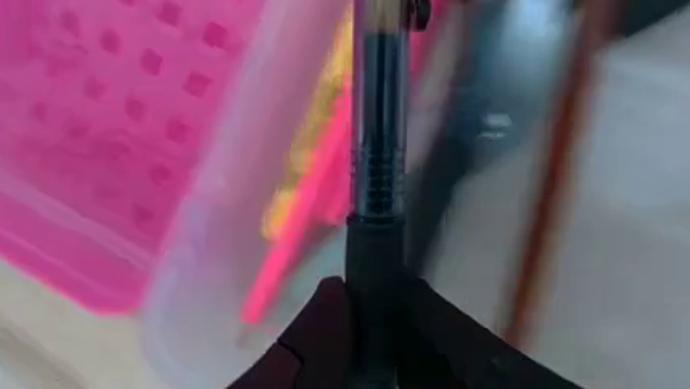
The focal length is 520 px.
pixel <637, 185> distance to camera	13.0 cm
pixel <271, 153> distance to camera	15.1 cm
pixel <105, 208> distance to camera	18.1 cm
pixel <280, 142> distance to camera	15.0 cm
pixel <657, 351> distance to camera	13.0 cm
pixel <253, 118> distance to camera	15.3 cm
